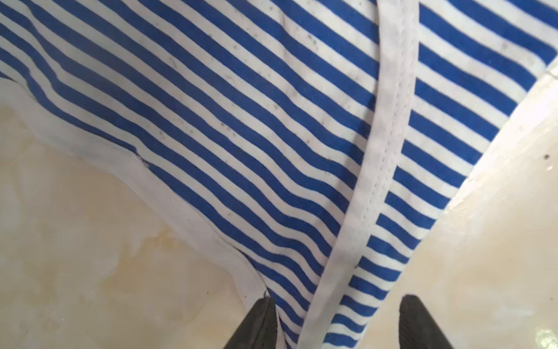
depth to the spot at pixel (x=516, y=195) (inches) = 4.0
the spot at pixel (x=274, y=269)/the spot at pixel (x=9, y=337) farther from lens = spot at pixel (x=9, y=337)
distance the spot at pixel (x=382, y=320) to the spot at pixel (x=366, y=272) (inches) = 1.1
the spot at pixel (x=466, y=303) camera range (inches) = 4.8
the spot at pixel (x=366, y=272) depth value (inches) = 4.9
